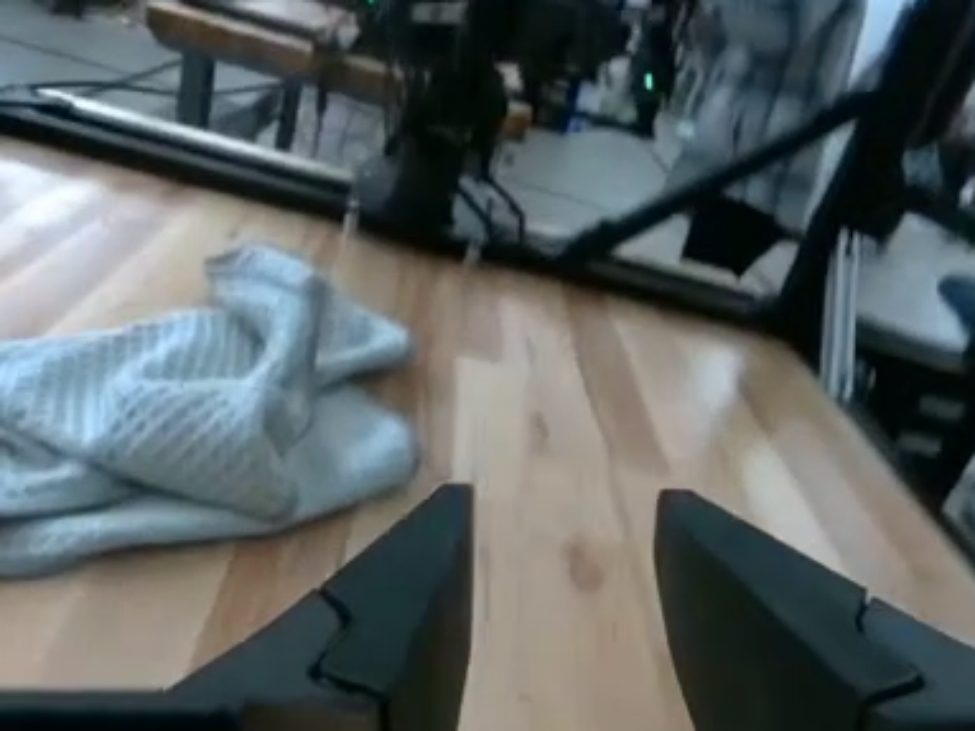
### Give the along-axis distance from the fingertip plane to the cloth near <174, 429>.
23.7 cm

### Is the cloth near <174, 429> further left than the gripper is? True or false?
true

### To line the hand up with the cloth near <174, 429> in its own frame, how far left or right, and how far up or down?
left 15.2 cm / down 8.2 cm

